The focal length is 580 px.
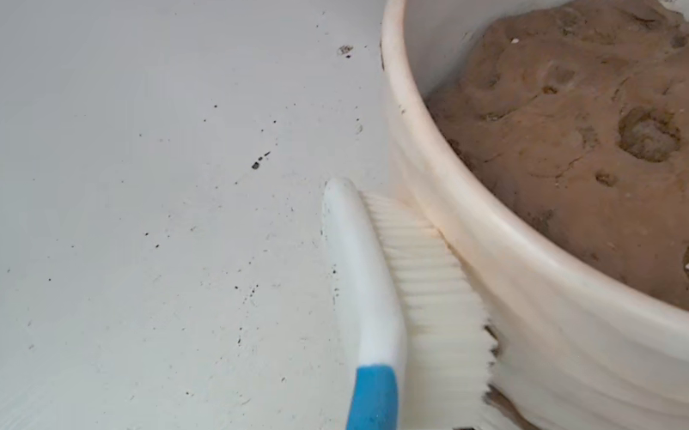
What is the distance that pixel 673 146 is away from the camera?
0.21 m

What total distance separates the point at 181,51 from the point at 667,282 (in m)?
0.35

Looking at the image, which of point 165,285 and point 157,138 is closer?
point 165,285

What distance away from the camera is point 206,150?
0.37 meters

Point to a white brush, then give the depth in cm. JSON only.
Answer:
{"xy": [375, 321], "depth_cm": 11.7}

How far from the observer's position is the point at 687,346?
11.7cm

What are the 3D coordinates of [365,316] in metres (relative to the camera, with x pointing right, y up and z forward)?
(0.004, -0.019, 0.119)

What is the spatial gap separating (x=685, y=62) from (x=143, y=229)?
28.3 cm

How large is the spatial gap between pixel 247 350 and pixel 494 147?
0.539 ft

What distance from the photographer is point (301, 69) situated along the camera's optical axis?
40.6 cm

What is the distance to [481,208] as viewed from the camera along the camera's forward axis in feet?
0.44

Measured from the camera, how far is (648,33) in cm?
24.0

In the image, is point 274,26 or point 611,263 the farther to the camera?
point 274,26

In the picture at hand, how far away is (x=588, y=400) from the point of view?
152 mm

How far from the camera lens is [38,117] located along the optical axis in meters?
0.39

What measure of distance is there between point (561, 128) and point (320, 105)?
0.20 meters

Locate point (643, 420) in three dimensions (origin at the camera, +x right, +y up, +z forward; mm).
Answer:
(73, -47, 147)

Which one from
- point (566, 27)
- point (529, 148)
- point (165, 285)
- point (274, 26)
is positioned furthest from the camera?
point (274, 26)
